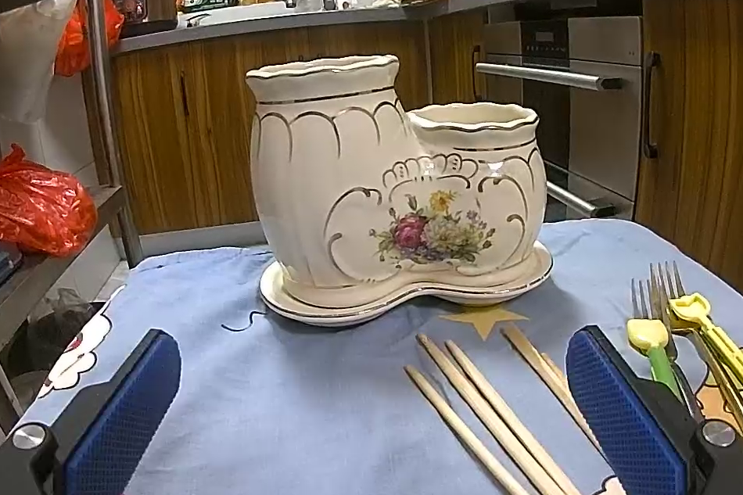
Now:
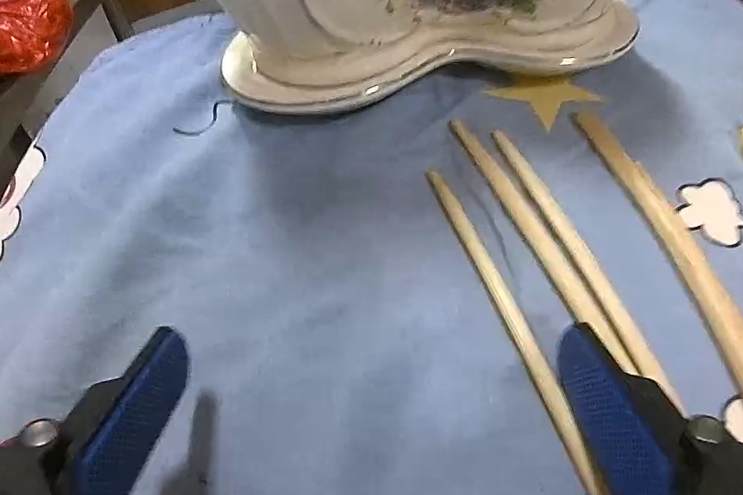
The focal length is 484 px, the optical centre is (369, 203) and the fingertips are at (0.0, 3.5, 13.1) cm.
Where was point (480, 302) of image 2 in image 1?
[439, 431]
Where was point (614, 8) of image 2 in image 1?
[535, 252]
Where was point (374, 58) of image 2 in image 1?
[369, 290]
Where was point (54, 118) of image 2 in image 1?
[116, 299]
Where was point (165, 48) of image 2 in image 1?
[208, 268]
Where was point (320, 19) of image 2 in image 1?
[339, 263]
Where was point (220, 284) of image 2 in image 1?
[261, 422]
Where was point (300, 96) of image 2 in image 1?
[318, 311]
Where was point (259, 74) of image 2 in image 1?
[287, 295]
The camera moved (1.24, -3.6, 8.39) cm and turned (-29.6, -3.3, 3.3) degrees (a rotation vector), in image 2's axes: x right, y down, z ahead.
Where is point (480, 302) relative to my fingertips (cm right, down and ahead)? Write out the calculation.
In image 1: (439, 431)
Lens distortion: too large to triangulate
Depth ~ 12.9 cm
Right of the camera ~ 3.1 cm
Down from the camera ~ 2.7 cm
Offset = (right, down, depth) - fingertips = (3.1, 2.7, 12.9) - (0.0, 3.5, 13.1) = (3.1, -0.8, -0.2) cm
Would closing now pinch that exact spot? maybe
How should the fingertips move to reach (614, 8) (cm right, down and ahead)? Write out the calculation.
In image 1: (535, 252)
Lens distortion: too large to triangulate
Depth ~ 18.1 cm
Right of the camera ~ 10.8 cm
Down from the camera ~ -8.6 cm
Offset = (right, down, depth) - fingertips = (10.8, -8.6, 18.1) - (0.0, 3.5, 13.1) = (10.8, -12.1, 5.0) cm
Would closing now pinch that exact spot? no
